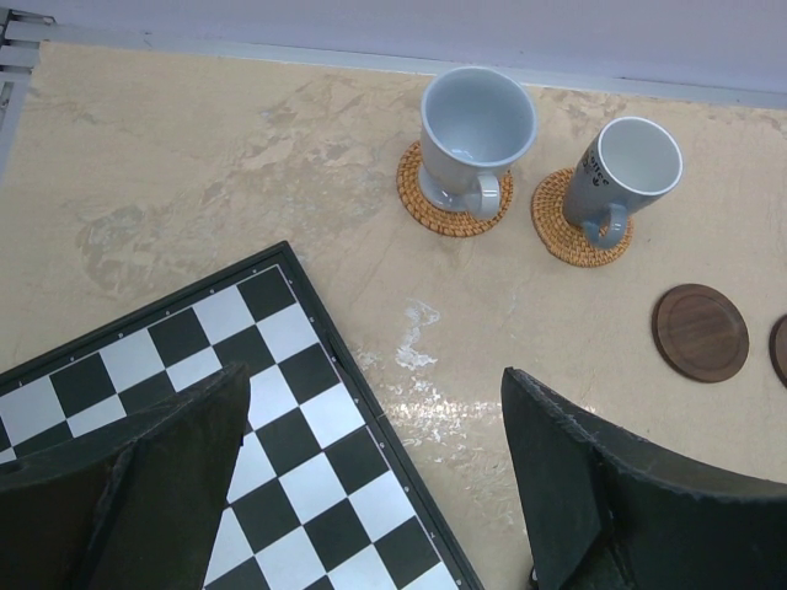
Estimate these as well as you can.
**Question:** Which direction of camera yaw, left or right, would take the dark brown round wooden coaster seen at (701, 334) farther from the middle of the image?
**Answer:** left

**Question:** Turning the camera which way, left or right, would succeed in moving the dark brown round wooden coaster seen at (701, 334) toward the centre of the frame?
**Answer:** right

